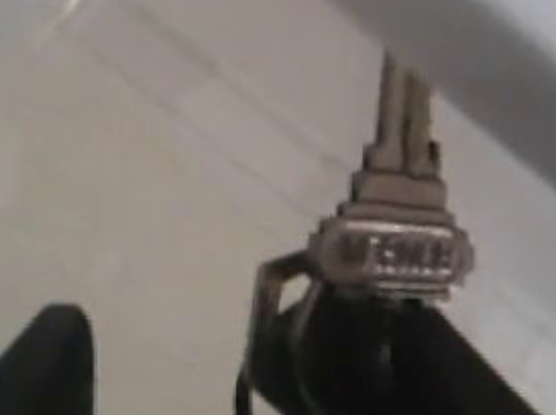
Operator: Let me know the depth of the surface at [212, 190].
A) 18.9 inches
B) 7.1 inches
C) 4.3 inches
D) 11.6 inches
Robot: D)
Operator: Report the depth value at the surface at [21, 401].
A) 5.6 inches
B) 3.7 inches
Robot: B)
Operator: i need the depth for the surface at [172, 82]
A) 11.3 inches
B) 6.3 inches
Robot: A)
Operator: the surface at [322, 350] or the surface at [21, 214] nearer to camera
A) the surface at [322, 350]
B) the surface at [21, 214]
Robot: A)
